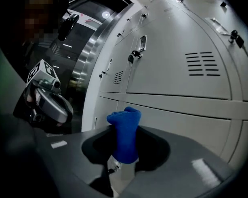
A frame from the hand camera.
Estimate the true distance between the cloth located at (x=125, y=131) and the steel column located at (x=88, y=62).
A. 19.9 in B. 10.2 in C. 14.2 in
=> A
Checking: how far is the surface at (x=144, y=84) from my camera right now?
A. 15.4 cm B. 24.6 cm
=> A
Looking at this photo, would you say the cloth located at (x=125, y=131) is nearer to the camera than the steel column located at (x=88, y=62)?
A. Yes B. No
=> A
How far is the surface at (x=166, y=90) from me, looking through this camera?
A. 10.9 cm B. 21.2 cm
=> A
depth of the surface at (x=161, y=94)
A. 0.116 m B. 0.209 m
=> A
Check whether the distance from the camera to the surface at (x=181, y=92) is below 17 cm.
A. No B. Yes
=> B
